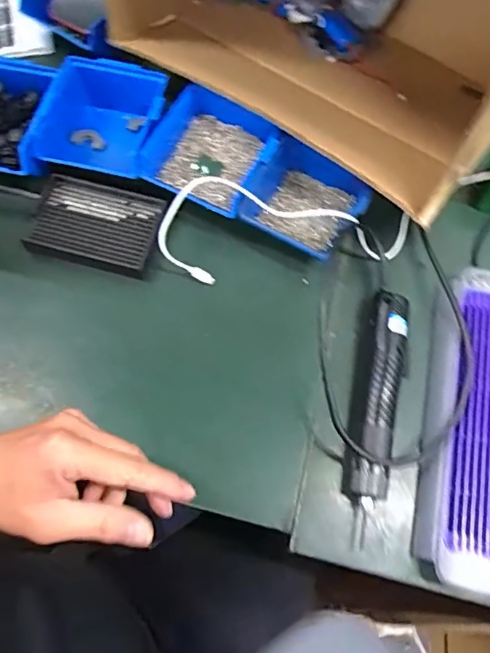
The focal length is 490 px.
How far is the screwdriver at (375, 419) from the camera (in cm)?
47.0
